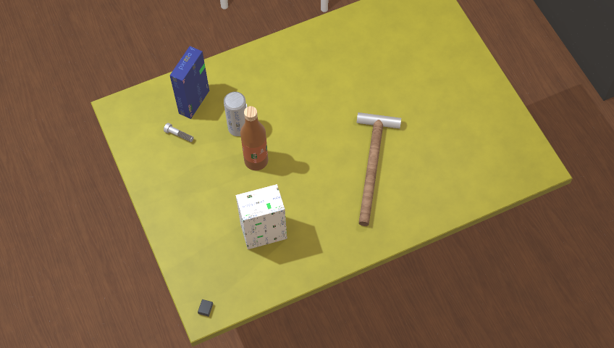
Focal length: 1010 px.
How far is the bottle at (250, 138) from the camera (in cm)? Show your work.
Real size ≈ 6.0 cm
Endpoints: (241, 139), (266, 137)
Apparent size = sqrt((266 - 241)^2 + (139 - 137)^2) = 25 px
Distance = focal length * real size / apparent size = 1010 * 6.0 / 25 = 242.4 cm
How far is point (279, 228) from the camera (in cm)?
235.4
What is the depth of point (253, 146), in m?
2.396
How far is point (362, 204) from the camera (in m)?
2.438
